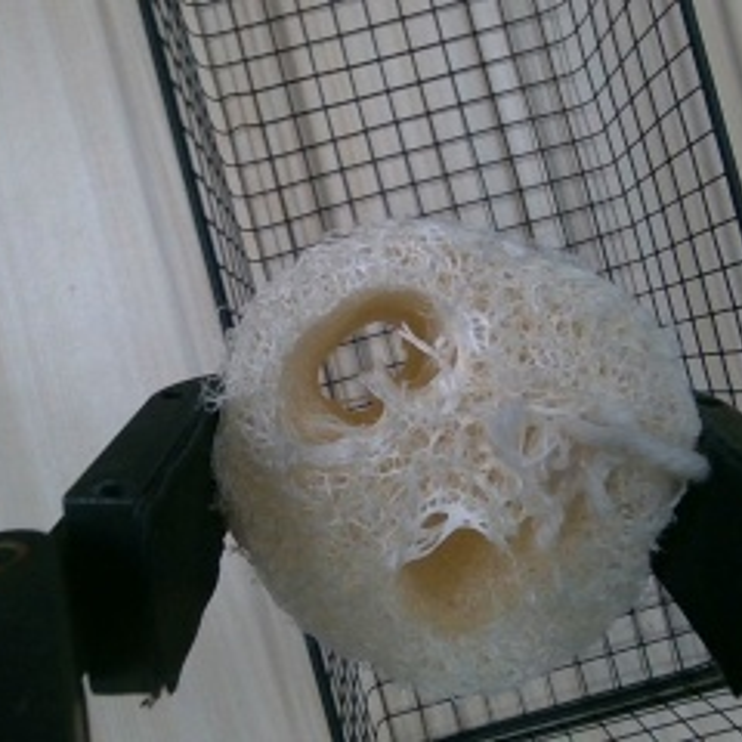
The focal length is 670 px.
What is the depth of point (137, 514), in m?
0.065
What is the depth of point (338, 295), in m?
0.074
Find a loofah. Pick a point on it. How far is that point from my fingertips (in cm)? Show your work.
Where the fingertips would meet: at (416, 409), depth: about 11.2 cm
Loofah: at (449, 505), depth: about 7.1 cm
Forward = object depth - fingertip depth = 7.1 - 11.2 = -4.1 cm
Right of the fingertips: about 0.0 cm
Down from the fingertips: about 0.8 cm
Straight-line distance = sqrt(forward^2 + right^2 + down^2) = sqrt((-4.1)^2 + 0.0^2 + 0.8^2) = 4.2 cm
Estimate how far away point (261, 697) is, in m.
0.260
